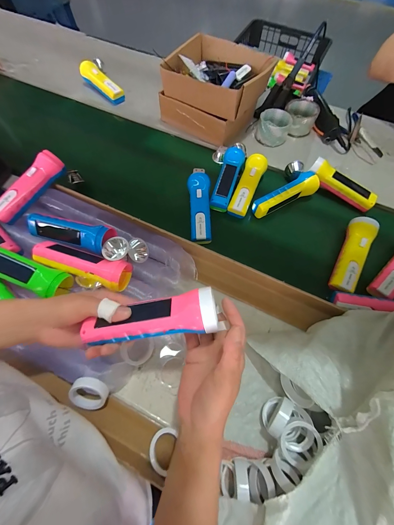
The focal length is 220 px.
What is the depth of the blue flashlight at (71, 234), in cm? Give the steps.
Edges: (28, 214), (113, 237)
Actual span ≈ 15.7 cm
Apparent span = sqrt((113 - 28)^2 + (237 - 214)^2) = 88 px
Depth = focal length * actual span / apparent span = 220 * 15.7 / 88 = 39.2 cm
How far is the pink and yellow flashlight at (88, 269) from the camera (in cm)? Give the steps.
Edges: (33, 247), (130, 279)
Actual span ≈ 17.8 cm
Apparent span = sqrt((130 - 33)^2 + (279 - 247)^2) = 102 px
Depth = focal length * actual span / apparent span = 220 * 17.8 / 102 = 38.4 cm
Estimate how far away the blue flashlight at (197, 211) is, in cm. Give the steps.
Edges: (198, 168), (200, 244)
Actual span ≈ 16.4 cm
Apparent span = sqrt((200 - 198)^2 + (244 - 168)^2) = 76 px
Depth = focal length * actual span / apparent span = 220 * 16.4 / 76 = 47.5 cm
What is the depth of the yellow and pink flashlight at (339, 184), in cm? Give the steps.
Edges: (312, 166), (372, 207)
Actual span ≈ 16.8 cm
Apparent span = sqrt((372 - 312)^2 + (207 - 166)^2) = 73 px
Depth = focal length * actual span / apparent span = 220 * 16.8 / 73 = 50.6 cm
